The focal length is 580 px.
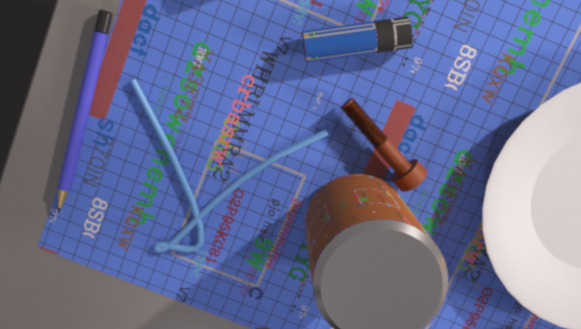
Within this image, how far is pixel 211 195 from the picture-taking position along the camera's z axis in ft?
1.364

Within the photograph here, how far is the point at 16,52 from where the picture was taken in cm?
106.2

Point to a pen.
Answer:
[84,104]

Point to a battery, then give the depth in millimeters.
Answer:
[357, 39], 372 millimeters

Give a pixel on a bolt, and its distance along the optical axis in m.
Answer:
(386, 149), 0.393 m

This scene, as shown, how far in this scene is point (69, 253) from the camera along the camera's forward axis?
16.69 inches

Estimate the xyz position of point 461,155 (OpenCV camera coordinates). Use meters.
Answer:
(0.121, -0.006, 0.413)

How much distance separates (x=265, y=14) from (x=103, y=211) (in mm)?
184

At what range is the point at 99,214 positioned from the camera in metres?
0.417

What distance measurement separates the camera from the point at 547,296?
0.421 meters

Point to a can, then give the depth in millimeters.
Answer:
[372, 262], 312 millimeters

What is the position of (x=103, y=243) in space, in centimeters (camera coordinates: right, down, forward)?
(-13.9, 5.9, 42.3)

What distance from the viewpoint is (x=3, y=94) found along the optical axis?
1.079 m

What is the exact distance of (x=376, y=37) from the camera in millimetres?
372

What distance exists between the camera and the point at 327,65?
39.7 centimetres

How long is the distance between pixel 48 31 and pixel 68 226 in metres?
0.141
